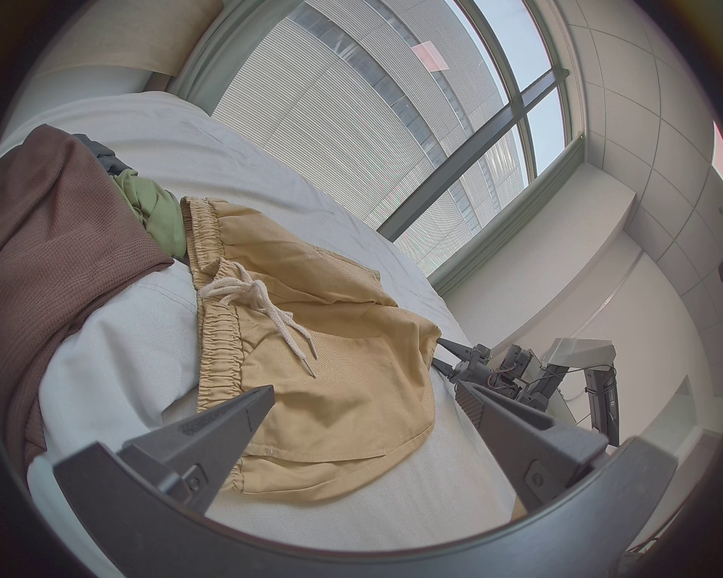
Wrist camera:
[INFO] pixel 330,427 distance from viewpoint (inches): 6
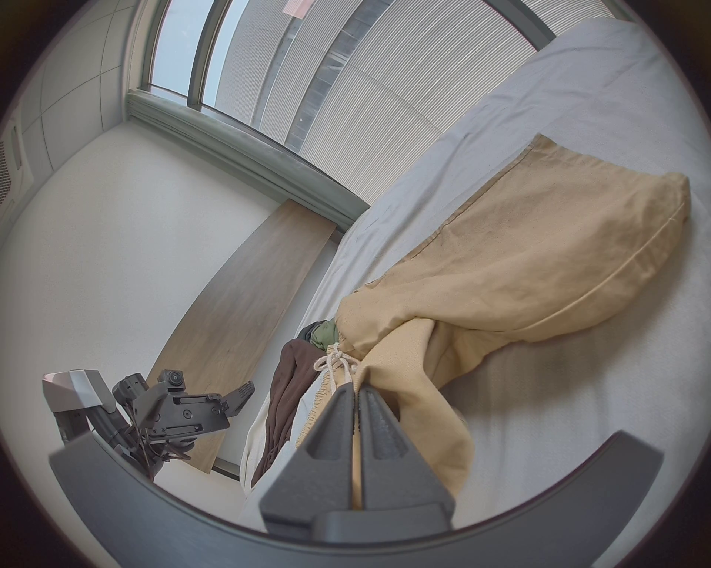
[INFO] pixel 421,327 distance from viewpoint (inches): 5
